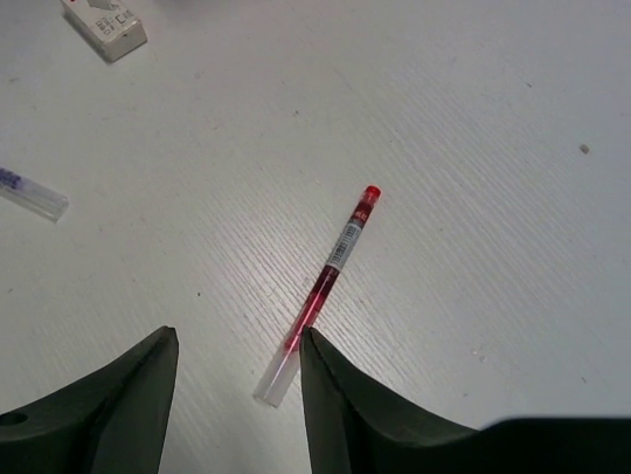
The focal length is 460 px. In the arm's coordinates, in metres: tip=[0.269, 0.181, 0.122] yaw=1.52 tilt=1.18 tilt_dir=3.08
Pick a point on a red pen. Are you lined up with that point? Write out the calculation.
Red pen: pixel (282, 371)
Going straight down, the gripper lands at: (242, 375)
Offset right in the picture ≈ 0.022 m
Offset up in the picture ≈ 0.002 m
Picture right, in the arm's axes = (cos(yaw), sin(yaw)) = (cos(1.52), sin(1.52)) = (0.051, 0.999)
Picture up, in the arm's axes = (-sin(yaw), cos(yaw)) = (-0.999, 0.051)
Move = offset right · picture right + offset up · picture up = 0.022 · (0.051, 0.999) + 0.002 · (-0.999, 0.051) = (-0.001, 0.022) m
New position = tip + move = (0.269, 0.181) + (-0.001, 0.022) = (0.268, 0.203) m
Length of the move = √((-0.001)² + 0.022²) = 0.022 m
Lined up (within 0.02 m)? 0.022 ≥ 0.02, so no
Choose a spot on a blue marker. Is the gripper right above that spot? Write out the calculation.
Blue marker: pixel (16, 187)
Going straight down, the gripper lands at: (242, 375)
Offset right in the picture ≈ -0.140 m
Offset up in the picture ≈ 0.112 m
Picture right, in the arm's axes = (cos(yaw), sin(yaw)) = (cos(1.52), sin(1.52)) = (0.051, 0.999)
Picture up, in the arm's axes = (-sin(yaw), cos(yaw)) = (-0.999, 0.051)
Move = offset right · picture right + offset up · picture up = -0.140 · (0.051, 0.999) + 0.112 · (-0.999, 0.051) = (-0.119, -0.134) m
New position = tip + move = (0.269, 0.181) + (-0.119, -0.134) = (0.150, 0.047) m
Length of the move = √((-0.119)² + (-0.134)²) = 0.179 m
Lined up (within 0.02 m)? 0.179 ≥ 0.02, so no
